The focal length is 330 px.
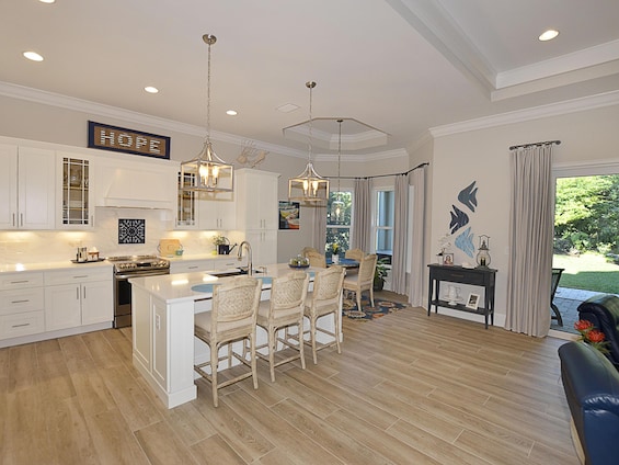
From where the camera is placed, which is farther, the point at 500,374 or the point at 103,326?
the point at 103,326

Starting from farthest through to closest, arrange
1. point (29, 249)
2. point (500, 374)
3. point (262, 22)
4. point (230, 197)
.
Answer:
point (230, 197) → point (29, 249) → point (500, 374) → point (262, 22)

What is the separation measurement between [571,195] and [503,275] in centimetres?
140

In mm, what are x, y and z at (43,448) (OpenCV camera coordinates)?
(-1790, 1445, 2124)

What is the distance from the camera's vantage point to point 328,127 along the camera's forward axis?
643 cm

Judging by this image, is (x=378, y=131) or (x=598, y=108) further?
(x=378, y=131)

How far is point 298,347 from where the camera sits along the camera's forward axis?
371cm

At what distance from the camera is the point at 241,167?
6350mm

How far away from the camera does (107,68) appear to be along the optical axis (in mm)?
3495

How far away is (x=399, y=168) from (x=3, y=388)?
7.03 m

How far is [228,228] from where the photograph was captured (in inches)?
235

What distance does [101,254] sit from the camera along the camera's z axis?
4.75m

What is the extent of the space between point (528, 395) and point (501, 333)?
1838 mm

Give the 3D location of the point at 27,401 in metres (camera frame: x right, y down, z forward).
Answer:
(-2.34, 1.41, 2.63)

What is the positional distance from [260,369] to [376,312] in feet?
9.16

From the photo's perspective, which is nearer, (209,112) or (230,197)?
(209,112)

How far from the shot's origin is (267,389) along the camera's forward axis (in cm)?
300

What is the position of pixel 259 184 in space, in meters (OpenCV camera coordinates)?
(-0.95, -0.89, 6.09)

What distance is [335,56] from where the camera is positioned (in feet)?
10.7

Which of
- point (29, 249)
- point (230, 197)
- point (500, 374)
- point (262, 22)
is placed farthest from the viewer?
point (230, 197)

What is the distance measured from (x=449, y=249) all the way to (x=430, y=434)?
3664mm

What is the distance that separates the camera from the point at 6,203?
12.3 ft

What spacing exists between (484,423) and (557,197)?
11.7 feet
